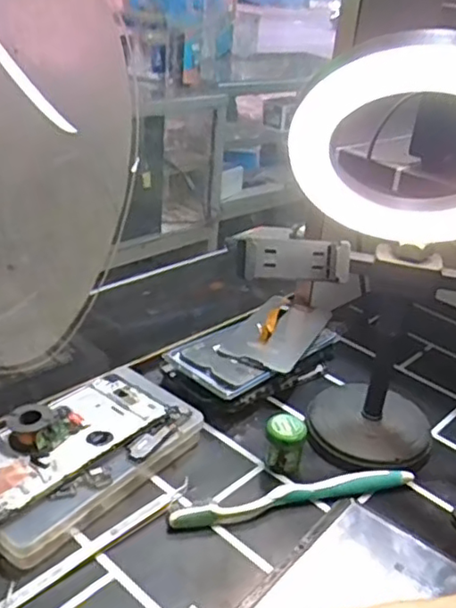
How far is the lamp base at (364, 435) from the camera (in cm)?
53.6
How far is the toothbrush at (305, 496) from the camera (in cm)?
46.2
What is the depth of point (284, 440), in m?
0.478
